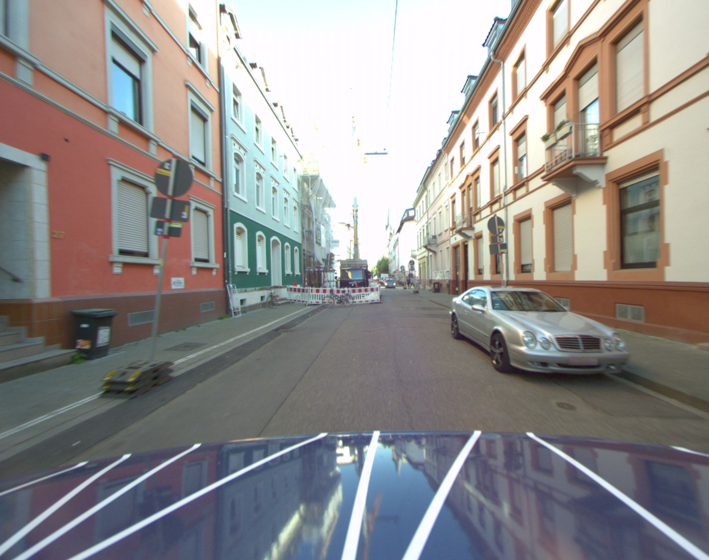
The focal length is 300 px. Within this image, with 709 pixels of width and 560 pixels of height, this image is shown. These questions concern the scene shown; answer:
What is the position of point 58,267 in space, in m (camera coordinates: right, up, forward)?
(-5.41, 0.23, 5.97)

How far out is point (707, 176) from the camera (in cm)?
493

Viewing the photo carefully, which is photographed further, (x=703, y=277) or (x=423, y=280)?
(x=423, y=280)

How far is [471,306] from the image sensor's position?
23.3ft

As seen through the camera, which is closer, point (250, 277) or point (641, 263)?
point (641, 263)

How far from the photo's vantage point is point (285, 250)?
1962 centimetres

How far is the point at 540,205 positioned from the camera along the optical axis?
10.4 metres

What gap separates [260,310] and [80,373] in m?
9.53

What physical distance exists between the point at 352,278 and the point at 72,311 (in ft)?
66.5

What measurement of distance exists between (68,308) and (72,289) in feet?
1.37

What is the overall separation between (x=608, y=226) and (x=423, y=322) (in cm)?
627

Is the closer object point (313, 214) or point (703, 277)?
point (703, 277)

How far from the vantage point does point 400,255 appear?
73.9 meters

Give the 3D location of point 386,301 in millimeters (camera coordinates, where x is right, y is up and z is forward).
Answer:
(2415, -1519, 21078)

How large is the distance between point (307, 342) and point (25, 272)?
541 cm

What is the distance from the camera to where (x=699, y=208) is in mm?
5056

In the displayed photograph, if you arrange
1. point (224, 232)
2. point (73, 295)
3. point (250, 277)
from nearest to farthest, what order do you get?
point (73, 295)
point (224, 232)
point (250, 277)

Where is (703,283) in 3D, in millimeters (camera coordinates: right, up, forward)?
(6471, -59, 5009)

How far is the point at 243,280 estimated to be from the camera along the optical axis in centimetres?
1364

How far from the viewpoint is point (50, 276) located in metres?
5.82

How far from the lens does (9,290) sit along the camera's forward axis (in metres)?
5.44

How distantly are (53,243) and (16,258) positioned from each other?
1.86ft

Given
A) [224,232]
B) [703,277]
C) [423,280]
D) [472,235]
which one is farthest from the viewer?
[423,280]
